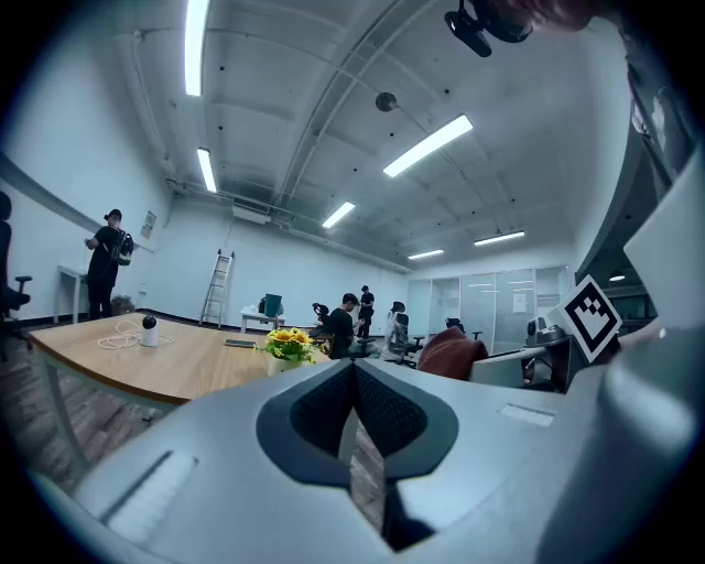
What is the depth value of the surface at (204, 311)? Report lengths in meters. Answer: ~3.075 meters
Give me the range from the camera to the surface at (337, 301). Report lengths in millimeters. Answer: ~5022 millimeters
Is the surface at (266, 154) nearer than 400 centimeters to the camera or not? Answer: yep
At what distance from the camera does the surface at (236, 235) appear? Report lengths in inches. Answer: ~147.3 inches
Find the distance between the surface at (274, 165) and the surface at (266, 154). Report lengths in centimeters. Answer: ~30.8 centimeters
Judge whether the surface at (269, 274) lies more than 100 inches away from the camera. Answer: yep
